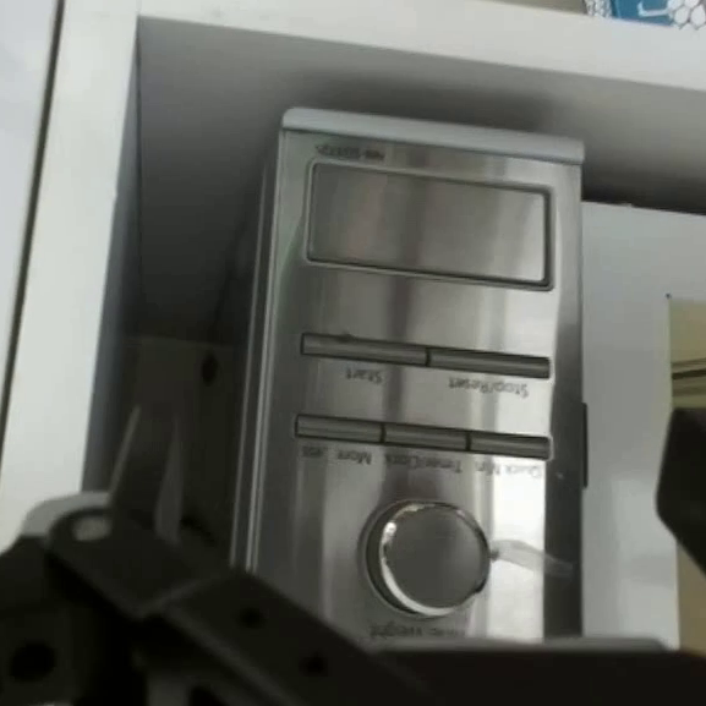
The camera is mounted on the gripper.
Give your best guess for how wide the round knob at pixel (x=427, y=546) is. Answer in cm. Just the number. 3.0
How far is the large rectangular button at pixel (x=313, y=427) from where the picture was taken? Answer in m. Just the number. 0.230
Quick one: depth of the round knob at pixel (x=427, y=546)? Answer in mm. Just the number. 220
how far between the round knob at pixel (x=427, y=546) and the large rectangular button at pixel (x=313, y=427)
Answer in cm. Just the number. 4.0
